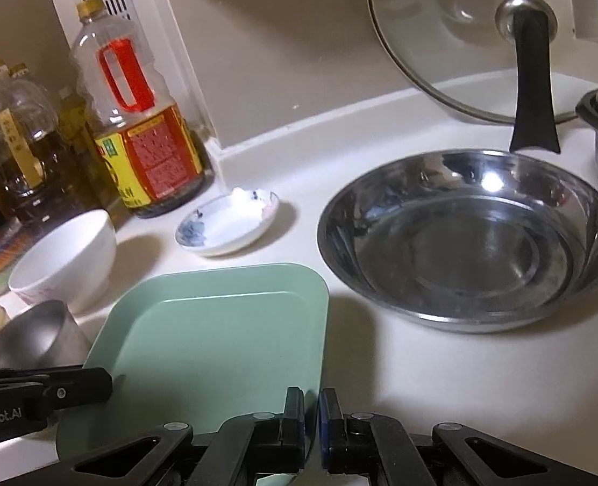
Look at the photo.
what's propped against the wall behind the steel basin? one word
lid

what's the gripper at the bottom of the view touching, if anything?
green tray's edge

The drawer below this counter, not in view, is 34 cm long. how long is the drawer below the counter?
34 cm

The green square plate at x=213, y=338 vs the wide steel basin at x=469, y=235: is the first one nearer the camera?
yes

How much is the distance from the spot at pixel x=378, y=94 to the green square plate at x=213, y=338 (metres)? Tell me briefly.
The distance is about 0.364 m.

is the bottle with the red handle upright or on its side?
The bottle is standing upright.

The spot at pixel x=505, y=51 — depth (metres)? Tell me briefly.
The depth is 0.458 m.

